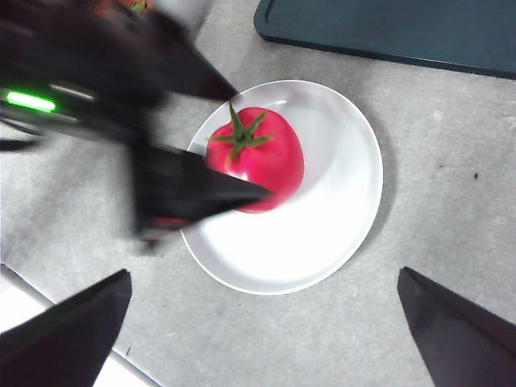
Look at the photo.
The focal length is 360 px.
> Fingertips to the plate near (339, 201): how far? I need it in inches.
7.0 inches
> Current distance from fingertips to the tomato near (259, 157)? I need it in inches.
5.5 inches
